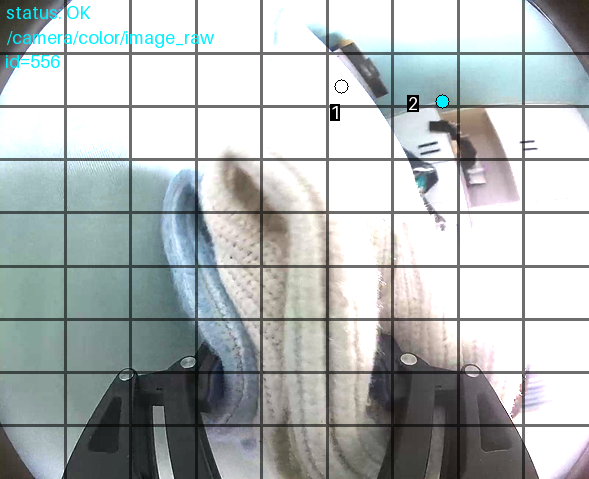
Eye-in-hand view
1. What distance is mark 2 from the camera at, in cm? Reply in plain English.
I'd say 106.4 cm.
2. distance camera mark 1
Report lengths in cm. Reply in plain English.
About 27.0 cm from the camera.
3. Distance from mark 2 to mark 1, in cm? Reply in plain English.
It's about 146.8 cm.
